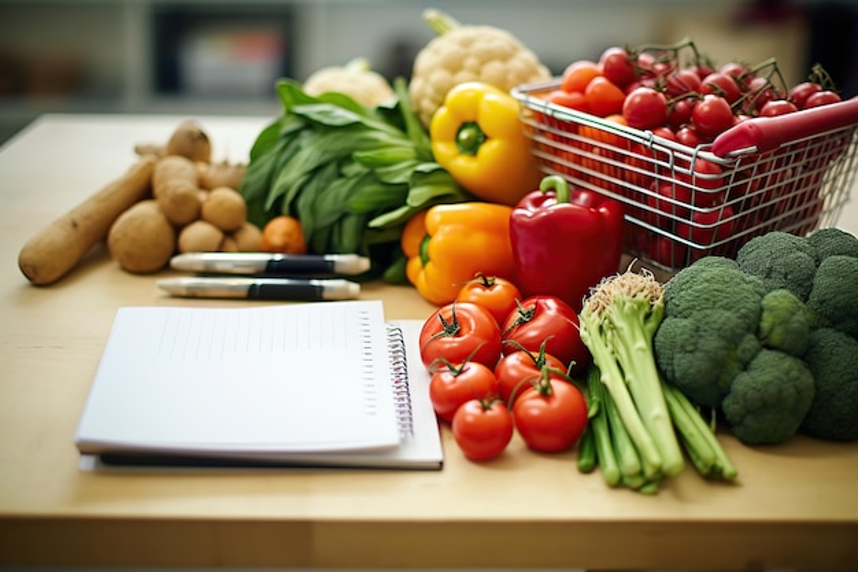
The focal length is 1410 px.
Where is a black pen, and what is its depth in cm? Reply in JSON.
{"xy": [270, 264], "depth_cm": 105.6}
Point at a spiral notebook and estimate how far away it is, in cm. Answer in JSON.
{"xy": [259, 388], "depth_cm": 88.3}
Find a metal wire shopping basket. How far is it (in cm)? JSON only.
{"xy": [702, 174], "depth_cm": 91.6}
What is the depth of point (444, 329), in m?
0.927
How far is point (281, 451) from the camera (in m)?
0.831
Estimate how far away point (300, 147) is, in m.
1.126
